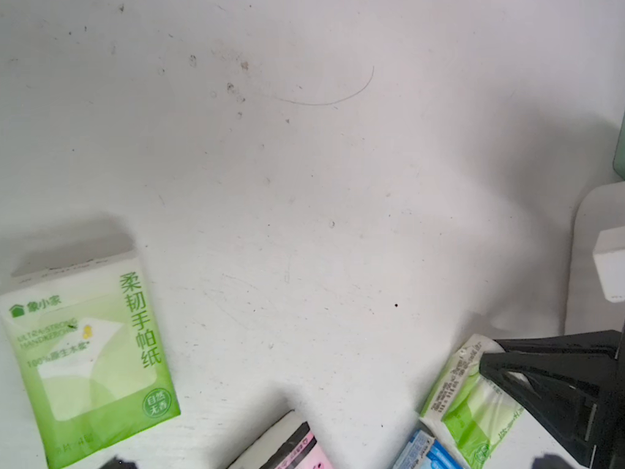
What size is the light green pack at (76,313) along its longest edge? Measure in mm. 73
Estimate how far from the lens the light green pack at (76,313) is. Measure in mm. 168
